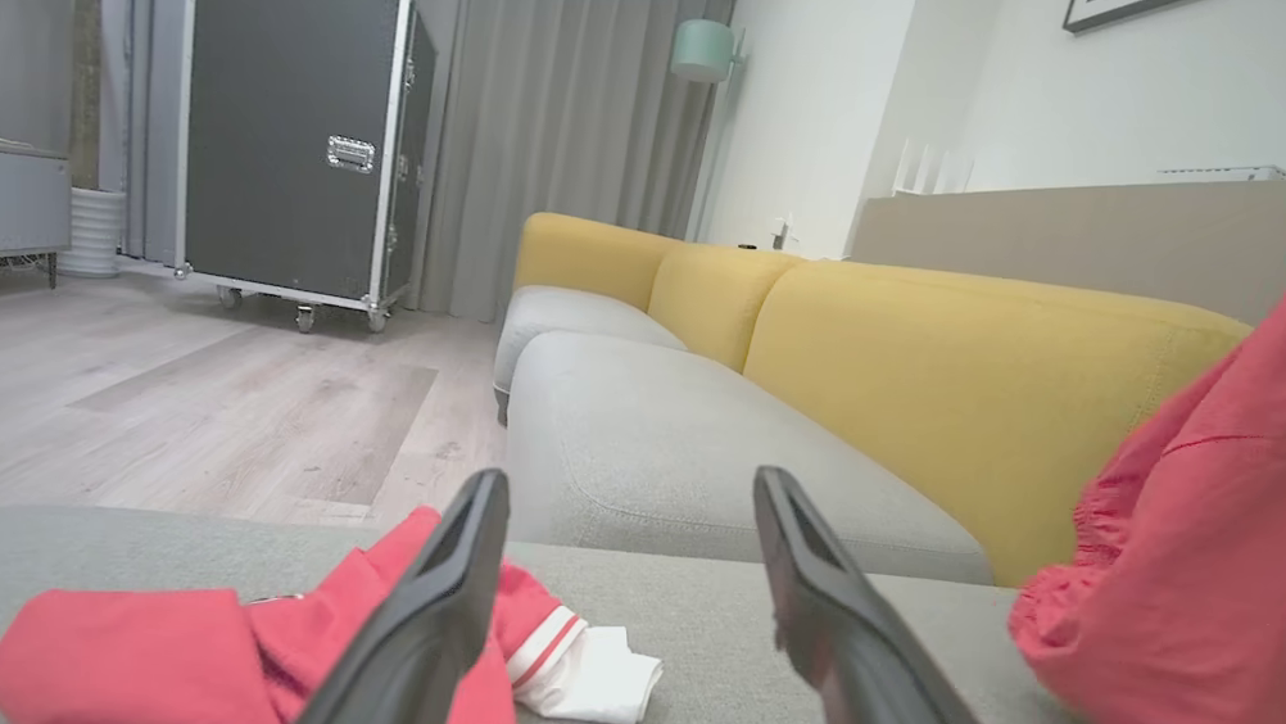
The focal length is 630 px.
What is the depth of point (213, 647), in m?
0.221
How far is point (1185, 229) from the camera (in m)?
0.944
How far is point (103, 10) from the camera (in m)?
2.533
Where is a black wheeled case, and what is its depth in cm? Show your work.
Location: (293, 129)
Edge pixels: (180, 132), (399, 147)
Apparent size = √((399 − 180)² + (147 − 132)²) = 220 px
True size ≈ 73.1 cm
Distance = focal length × true size / apparent size = 630 × 73.1 / 220 = 209.3 cm
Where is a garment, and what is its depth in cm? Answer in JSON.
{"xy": [1228, 565], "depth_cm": 25.7}
